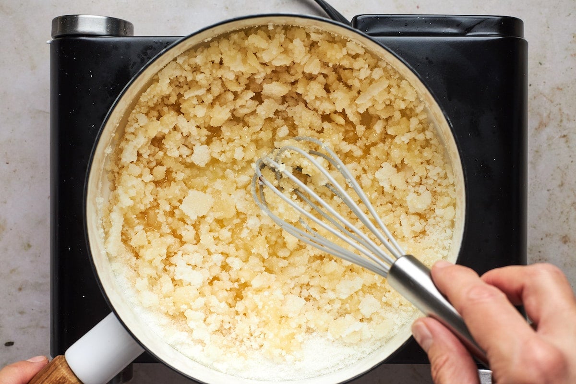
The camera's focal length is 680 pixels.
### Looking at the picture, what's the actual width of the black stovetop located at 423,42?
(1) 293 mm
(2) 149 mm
1

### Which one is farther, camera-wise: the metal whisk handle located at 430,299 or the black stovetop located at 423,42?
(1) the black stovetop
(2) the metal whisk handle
1

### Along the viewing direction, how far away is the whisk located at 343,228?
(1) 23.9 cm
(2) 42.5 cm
2

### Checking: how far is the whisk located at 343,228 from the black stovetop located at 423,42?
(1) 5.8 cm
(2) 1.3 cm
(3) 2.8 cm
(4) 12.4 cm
4

